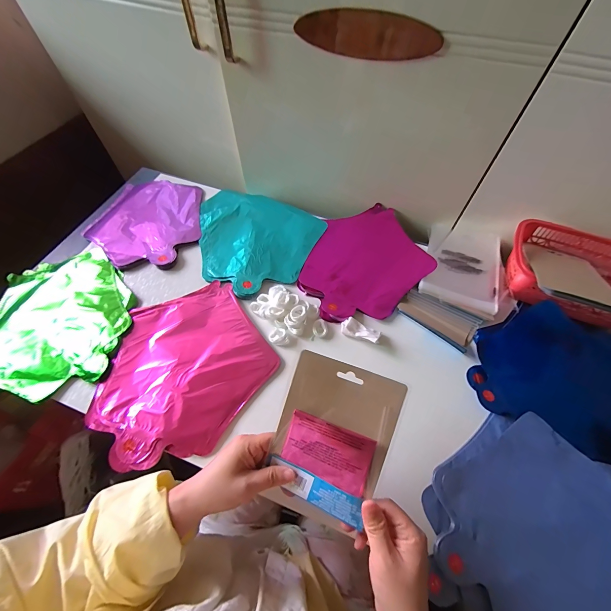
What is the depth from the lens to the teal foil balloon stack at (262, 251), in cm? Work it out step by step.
Edges: (200, 226), (327, 226)
Real span parallel to the image plane ~ 24.2 cm
Span in pixels = 327 - 200 = 127 px
Focal length ~ 290 px
Depth = focal length * real span / span in pixels = 290 * 24.2 / 127 = 55.3 cm
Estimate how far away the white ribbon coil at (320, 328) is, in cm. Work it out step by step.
Edges: (320, 318), (320, 338)
Real span parallel to the image plane ~ 3.1 cm
Span in pixels = 338 - 318 = 20 px
Depth = focal length * real span / span in pixels = 290 * 3.1 / 20 = 45.0 cm
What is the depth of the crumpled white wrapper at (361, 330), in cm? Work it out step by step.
Edges: (341, 322), (377, 342)
Real span parallel to the image plane ~ 6.3 cm
Span in pixels = sqrt((377 - 341)**2 + (342 - 322)**2) = 41 px
Depth = focal length * real span / span in pixels = 290 * 6.3 / 41 = 44.6 cm
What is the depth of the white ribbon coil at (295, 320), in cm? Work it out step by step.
Edges: (297, 304), (297, 336)
Real span parallel to the image plane ~ 4.9 cm
Span in pixels = 336 - 304 = 32 px
Depth = focal length * real span / span in pixels = 290 * 4.9 / 32 = 44.4 cm
